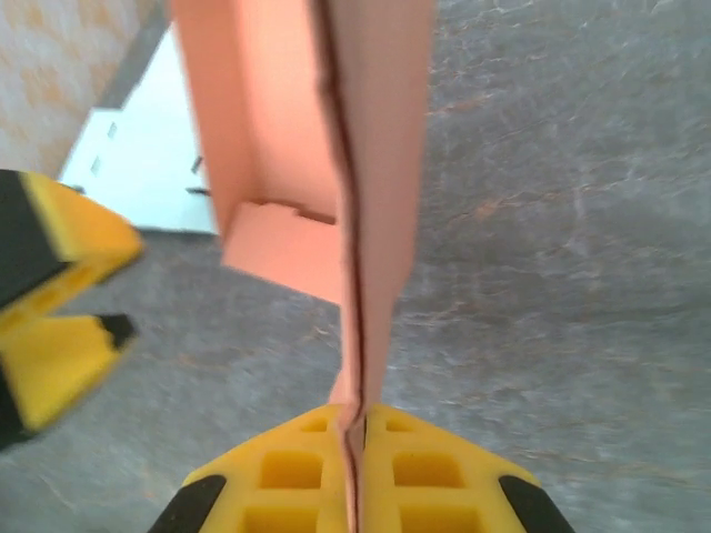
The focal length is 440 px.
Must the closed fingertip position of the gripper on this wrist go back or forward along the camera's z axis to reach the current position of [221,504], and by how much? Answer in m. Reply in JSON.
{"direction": "back", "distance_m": 0.037}

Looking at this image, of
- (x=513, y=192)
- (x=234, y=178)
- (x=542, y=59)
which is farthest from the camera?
(x=542, y=59)

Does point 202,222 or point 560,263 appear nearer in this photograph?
point 560,263

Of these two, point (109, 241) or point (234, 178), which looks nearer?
point (109, 241)

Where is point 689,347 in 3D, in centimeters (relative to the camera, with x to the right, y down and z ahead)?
(18.2, 4.7, 23.8)

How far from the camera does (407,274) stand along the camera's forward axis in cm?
31.1

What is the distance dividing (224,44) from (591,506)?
11.69 inches

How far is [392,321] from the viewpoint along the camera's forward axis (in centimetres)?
30.6

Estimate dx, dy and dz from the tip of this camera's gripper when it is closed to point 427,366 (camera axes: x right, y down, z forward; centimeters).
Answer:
(4.4, 3.4, 19.4)

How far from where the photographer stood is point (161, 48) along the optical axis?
0.523 m

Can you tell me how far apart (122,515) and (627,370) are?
36.8 cm

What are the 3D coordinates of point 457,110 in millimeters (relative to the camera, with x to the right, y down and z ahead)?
(80, -126, 356)

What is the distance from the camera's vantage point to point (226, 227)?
244 mm

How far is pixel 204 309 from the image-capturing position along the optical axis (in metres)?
0.376

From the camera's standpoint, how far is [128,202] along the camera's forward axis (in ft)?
1.406

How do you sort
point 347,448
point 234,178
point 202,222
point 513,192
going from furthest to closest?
point 202,222
point 513,192
point 234,178
point 347,448

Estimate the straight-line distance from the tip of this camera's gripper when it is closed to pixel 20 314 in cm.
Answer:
10.8

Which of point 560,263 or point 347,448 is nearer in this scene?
point 347,448

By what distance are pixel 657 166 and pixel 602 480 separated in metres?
0.197

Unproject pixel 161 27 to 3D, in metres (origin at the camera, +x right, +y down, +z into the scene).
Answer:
(-0.276, -0.328, 0.598)

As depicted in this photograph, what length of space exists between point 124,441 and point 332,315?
0.672 feet

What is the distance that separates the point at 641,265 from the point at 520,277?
0.230 feet

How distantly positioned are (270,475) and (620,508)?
9.17 inches

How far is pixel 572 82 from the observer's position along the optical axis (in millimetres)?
327

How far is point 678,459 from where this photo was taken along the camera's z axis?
8.72 inches

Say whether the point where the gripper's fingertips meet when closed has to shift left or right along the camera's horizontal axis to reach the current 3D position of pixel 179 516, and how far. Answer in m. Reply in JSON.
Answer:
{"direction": "left", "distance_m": 0.023}

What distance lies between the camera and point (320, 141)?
22.3 cm
